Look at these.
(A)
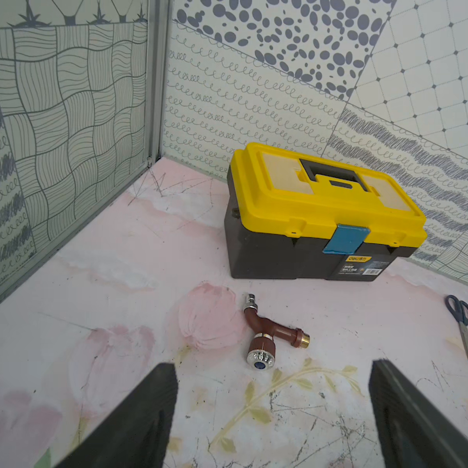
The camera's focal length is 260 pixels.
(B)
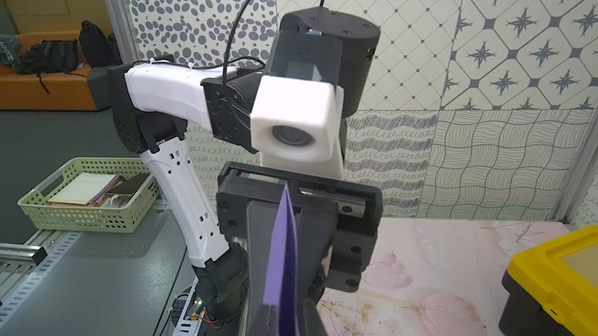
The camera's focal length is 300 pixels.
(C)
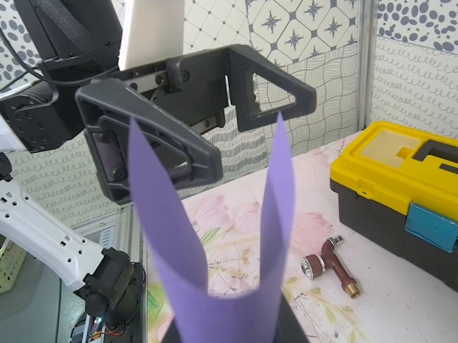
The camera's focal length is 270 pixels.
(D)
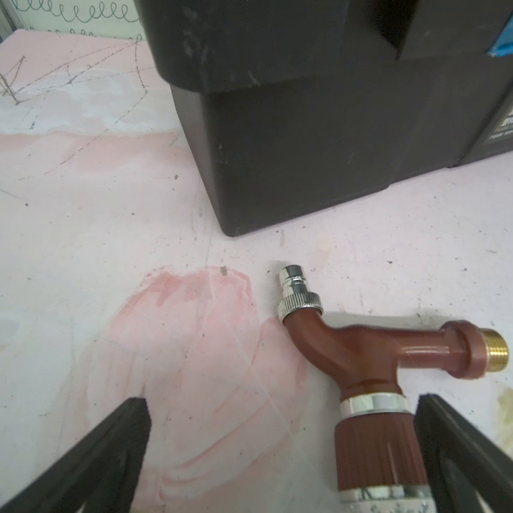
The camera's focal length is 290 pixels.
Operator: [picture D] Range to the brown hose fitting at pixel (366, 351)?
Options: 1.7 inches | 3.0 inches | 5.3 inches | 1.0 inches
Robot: 5.3 inches
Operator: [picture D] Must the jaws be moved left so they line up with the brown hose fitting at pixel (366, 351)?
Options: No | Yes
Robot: No
